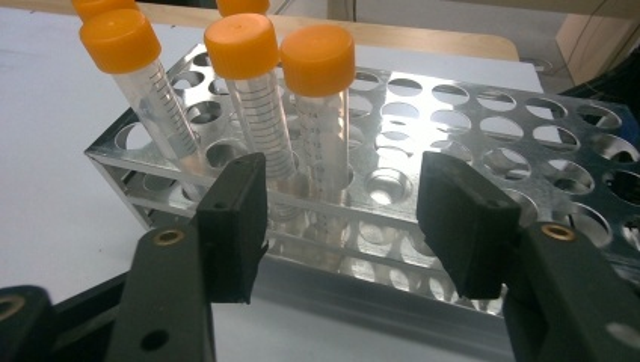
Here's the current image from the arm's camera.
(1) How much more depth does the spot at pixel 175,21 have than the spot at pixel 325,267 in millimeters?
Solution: Roughly 272 millimetres.
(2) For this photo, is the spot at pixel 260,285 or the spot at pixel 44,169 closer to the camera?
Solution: The spot at pixel 260,285.
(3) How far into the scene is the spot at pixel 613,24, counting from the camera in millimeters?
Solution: Roughly 1199 millimetres.
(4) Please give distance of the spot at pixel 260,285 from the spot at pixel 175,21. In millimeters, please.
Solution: Roughly 412 millimetres.
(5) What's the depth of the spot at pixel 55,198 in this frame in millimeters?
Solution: Roughly 221 millimetres.
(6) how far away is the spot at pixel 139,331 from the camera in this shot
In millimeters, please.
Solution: Roughly 48 millimetres.
